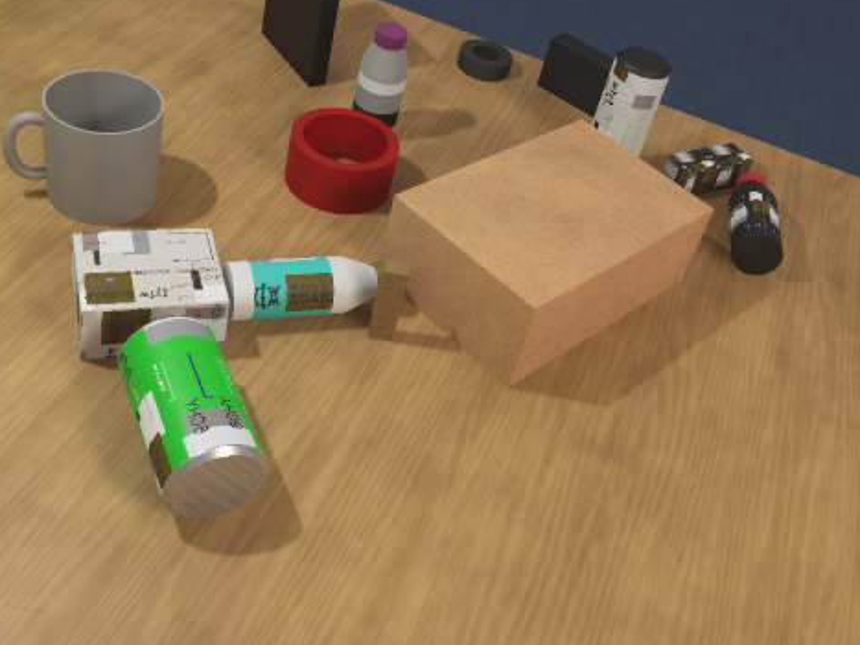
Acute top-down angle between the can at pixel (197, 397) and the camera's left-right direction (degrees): 65
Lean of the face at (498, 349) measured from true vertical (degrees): 0
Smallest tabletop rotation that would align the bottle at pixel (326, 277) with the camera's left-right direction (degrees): 19
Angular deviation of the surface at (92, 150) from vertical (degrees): 1
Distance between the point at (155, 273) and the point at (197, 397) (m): 0.137
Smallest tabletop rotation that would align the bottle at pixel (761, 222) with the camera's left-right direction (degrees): 79
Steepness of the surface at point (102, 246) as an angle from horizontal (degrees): 0
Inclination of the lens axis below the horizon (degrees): 42
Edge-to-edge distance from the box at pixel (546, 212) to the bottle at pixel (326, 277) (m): 0.011
